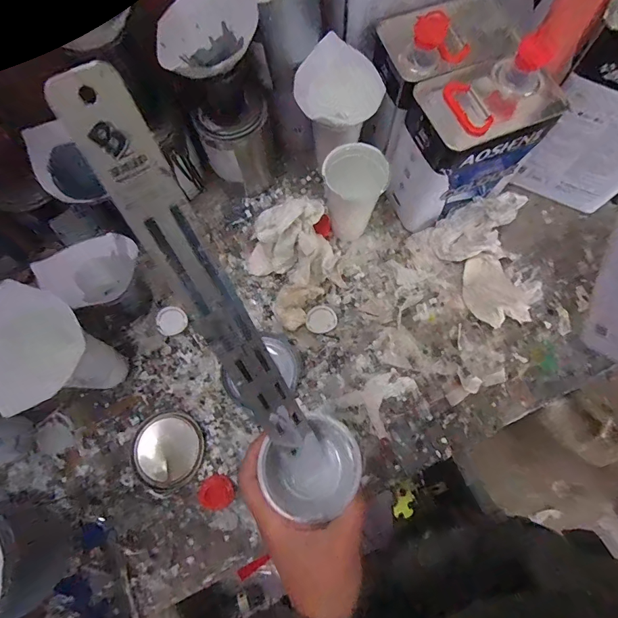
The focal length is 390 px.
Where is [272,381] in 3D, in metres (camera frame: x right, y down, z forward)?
(-0.026, 0.052, 0.281)

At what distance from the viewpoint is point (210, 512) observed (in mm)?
519

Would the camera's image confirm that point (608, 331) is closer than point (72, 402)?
Yes

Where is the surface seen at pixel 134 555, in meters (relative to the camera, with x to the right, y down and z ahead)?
(-0.227, 0.321, 0.509)

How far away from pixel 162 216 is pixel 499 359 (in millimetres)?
520

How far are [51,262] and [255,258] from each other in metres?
0.268

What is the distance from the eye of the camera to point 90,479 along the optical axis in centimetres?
52.4

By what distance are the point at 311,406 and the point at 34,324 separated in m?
0.357

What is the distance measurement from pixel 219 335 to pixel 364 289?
15.05 inches

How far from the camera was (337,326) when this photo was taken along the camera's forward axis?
0.576 metres

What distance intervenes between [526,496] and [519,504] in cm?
3.6

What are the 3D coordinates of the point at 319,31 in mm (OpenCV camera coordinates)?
(14, -369, 518)

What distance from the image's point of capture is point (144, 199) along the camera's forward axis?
0.644 feet

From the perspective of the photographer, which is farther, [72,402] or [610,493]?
[610,493]

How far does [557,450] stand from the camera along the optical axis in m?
1.305

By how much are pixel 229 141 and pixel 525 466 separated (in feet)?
4.576

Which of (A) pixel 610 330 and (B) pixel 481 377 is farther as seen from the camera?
(B) pixel 481 377

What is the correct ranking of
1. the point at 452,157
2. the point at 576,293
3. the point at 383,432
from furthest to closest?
the point at 576,293 → the point at 383,432 → the point at 452,157

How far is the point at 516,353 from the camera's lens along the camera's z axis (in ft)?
1.865

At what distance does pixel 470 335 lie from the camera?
57.9cm

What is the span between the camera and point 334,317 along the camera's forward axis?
571 mm

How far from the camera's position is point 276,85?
0.543 meters

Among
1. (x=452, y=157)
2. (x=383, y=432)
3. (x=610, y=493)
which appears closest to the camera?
(x=452, y=157)
